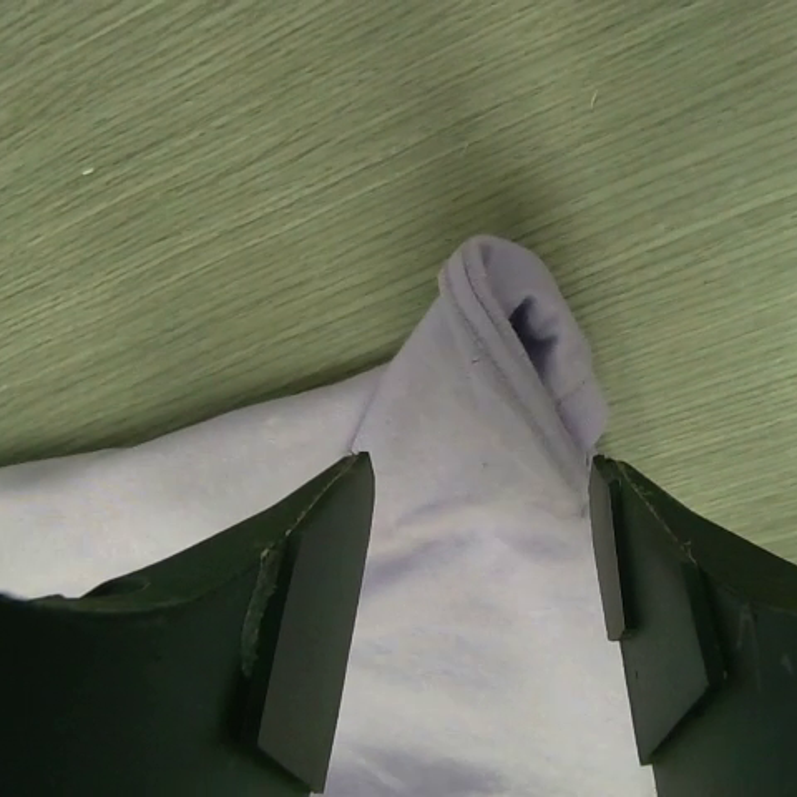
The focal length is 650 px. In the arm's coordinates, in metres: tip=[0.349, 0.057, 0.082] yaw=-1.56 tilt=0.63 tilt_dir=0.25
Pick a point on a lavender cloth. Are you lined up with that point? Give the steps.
Lavender cloth: pixel (485, 684)
Where the gripper would land if lowered straight down: (508, 424)
Gap right in the image ≈ -0.010 m
Gap up in the image ≈ -0.106 m
Image right, in the arm's axes = (cos(yaw), sin(yaw)) = (cos(-1.56), sin(-1.56)) = (0.011, -1.000)
Image up, in the arm's axes = (-sin(yaw), cos(yaw)) = (1.000, 0.011)
Move = gap right × image right + gap up × image up = -0.010 × (0.011, -1.000) + (-0.106) × (1.000, 0.011) = (-0.106, 0.009) m
New position = tip + move = (0.349, 0.057) + (-0.106, 0.009) = (0.243, 0.066) m
Length of the move = √((-0.106)² + 0.009²) = 0.106 m
Lined up (within 0.02 m)? 0.106 ≥ 0.02, so no
